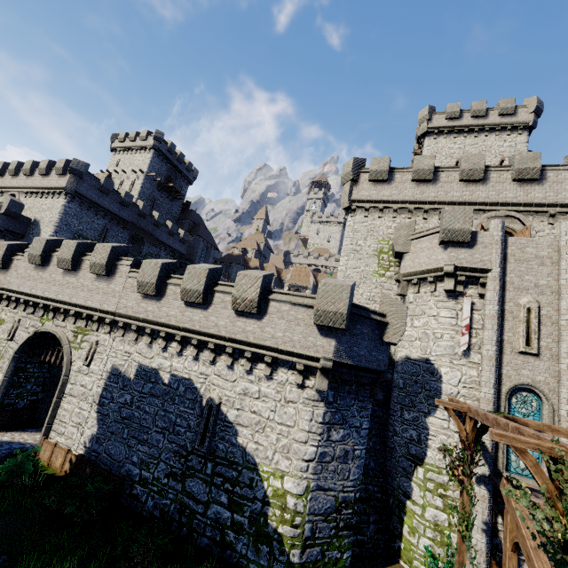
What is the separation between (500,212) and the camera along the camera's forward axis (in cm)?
1839

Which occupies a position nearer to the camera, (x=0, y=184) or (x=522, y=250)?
(x=522, y=250)

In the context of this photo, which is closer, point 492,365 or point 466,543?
point 466,543

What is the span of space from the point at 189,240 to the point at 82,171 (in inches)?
777

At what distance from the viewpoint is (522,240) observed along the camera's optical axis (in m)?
14.6

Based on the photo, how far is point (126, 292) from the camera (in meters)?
16.1

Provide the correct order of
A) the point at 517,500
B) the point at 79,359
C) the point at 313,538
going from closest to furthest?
the point at 517,500, the point at 313,538, the point at 79,359

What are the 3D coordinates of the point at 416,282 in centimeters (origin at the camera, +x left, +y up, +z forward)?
(-780, 8, 1669)

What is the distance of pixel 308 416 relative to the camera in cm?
1177

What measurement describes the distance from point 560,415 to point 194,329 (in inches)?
658

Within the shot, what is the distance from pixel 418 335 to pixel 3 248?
2816cm

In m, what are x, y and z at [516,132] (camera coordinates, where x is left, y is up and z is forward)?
(-24.74, 16.07, 30.16)

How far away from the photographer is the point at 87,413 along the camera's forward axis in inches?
599

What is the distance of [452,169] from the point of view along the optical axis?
781 inches

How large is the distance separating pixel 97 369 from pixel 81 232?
2429 cm

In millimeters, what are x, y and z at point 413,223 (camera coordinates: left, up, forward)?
(-8191, 3856, 18016)

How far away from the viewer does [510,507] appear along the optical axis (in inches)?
373

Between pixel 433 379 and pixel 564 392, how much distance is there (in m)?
5.00

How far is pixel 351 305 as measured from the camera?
1213 cm

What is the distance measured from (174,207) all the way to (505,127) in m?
50.2

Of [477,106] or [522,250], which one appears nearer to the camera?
[522,250]

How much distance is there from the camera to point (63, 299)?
17.4 m

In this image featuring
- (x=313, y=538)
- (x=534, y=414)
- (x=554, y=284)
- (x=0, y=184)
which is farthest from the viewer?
(x=0, y=184)
